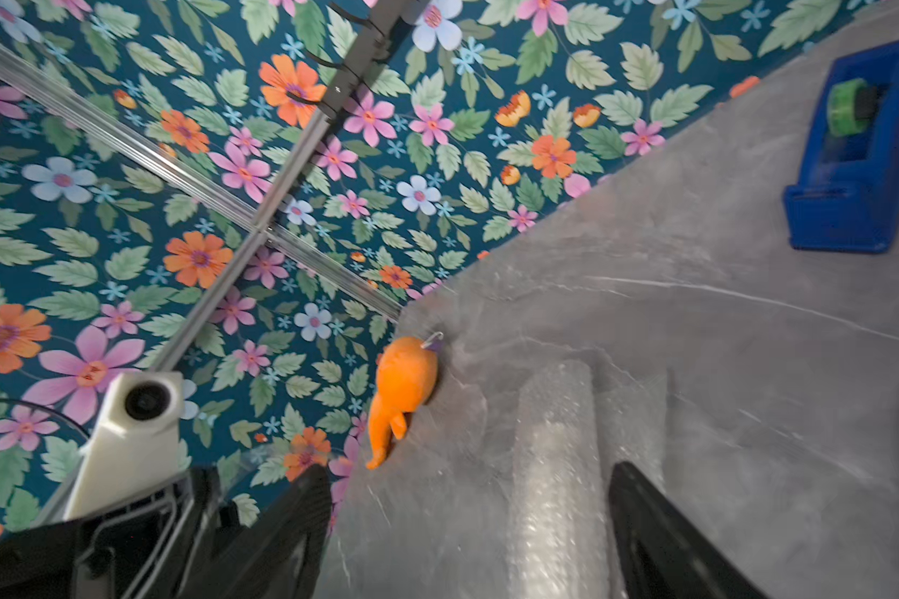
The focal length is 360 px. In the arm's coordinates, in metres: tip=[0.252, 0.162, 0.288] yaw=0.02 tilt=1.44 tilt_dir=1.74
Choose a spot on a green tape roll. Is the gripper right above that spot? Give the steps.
Green tape roll: at (846, 126)
Spot straight below the gripper: below the image
Gap right in the image ≈ 0.209 m
Gap up in the image ≈ 0.249 m
Image right, in the arm's axes = (cos(yaw), sin(yaw)) = (cos(0.02), sin(0.02)) = (1.000, 0.020)
Image up, in the arm's axes = (-sin(yaw), cos(yaw)) = (-0.020, 1.000)
Move = gap right × image right + gap up × image up = 0.209 × (1.000, 0.020) + 0.249 × (-0.020, 1.000) = (0.204, 0.253) m
New position = tip + move = (0.252, 0.162) + (0.204, 0.253) = (0.456, 0.415) m
Length of the move = √(0.204² + 0.253²) = 0.325 m
Lined up (within 0.02 m)? 0.325 ≥ 0.02, so no
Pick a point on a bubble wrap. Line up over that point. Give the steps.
Bubble wrap: at (559, 511)
Spot straight below the gripper: below the image
Gap right in the image ≈ -0.124 m
Gap up in the image ≈ 0.086 m
Image right, in the arm's axes = (cos(yaw), sin(yaw)) = (cos(0.02), sin(0.02)) = (1.000, 0.020)
Image up, in the arm's axes = (-sin(yaw), cos(yaw)) = (-0.020, 1.000)
Move = gap right × image right + gap up × image up = -0.124 × (1.000, 0.020) + 0.086 × (-0.020, 1.000) = (-0.126, 0.084) m
New position = tip + move = (0.252, 0.162) + (-0.126, 0.084) = (0.126, 0.246) m
Length of the move = √((-0.126)² + 0.084²) = 0.151 m
Lined up to begin with (within 0.02 m)? 0.151 ≥ 0.02, so no
